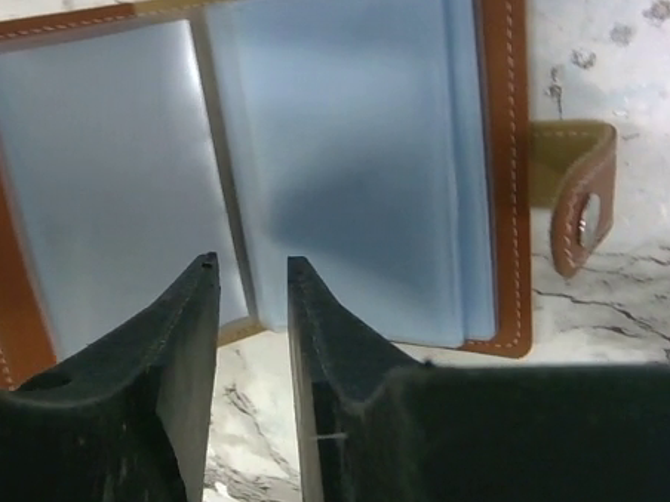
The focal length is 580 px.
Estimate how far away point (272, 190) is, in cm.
15.9
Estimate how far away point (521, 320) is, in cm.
15.0
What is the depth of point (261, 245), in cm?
16.6
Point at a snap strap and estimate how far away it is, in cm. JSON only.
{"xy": [581, 197], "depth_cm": 11.1}
